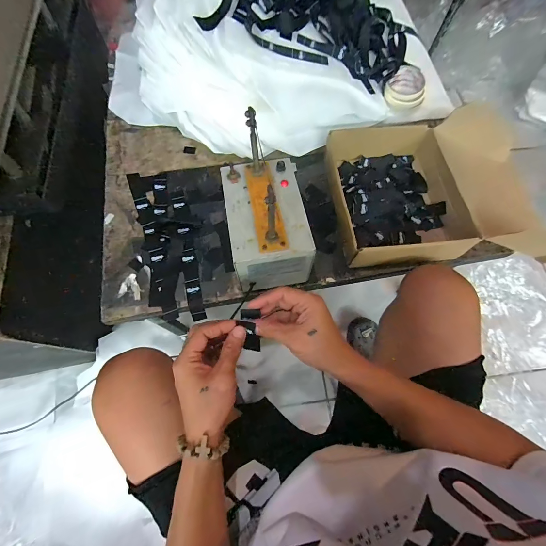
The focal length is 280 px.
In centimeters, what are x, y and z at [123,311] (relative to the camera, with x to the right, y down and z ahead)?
(-25.2, 6.5, 47.6)

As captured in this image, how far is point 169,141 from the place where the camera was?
62.5cm

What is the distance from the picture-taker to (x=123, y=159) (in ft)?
1.961

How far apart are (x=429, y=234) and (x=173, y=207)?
19.80 inches

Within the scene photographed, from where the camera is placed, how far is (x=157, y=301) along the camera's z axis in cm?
48.7

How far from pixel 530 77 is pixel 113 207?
156.2 cm

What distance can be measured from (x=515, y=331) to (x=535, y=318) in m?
0.058

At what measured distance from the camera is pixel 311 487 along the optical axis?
32.4 cm

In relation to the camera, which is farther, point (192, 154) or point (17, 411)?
point (17, 411)

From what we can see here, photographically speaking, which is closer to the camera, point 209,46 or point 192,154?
point 209,46

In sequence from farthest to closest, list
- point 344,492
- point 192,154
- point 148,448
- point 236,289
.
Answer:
point 192,154 > point 236,289 > point 148,448 > point 344,492

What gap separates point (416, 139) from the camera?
0.597 metres

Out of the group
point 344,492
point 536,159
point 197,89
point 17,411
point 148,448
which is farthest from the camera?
point 536,159

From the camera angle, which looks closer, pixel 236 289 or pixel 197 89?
pixel 236 289

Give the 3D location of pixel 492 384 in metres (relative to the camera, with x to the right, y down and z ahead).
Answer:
(0.556, 0.282, 0.713)

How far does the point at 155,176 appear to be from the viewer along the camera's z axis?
0.592m

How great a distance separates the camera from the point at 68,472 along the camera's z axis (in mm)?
706

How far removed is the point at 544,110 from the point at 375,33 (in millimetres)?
932

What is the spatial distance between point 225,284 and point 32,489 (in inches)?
27.87

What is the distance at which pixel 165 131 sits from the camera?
0.633 meters

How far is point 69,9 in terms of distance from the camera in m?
0.642

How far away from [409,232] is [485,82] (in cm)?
118.6

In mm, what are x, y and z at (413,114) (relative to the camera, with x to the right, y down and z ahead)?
(321, -363, 644)
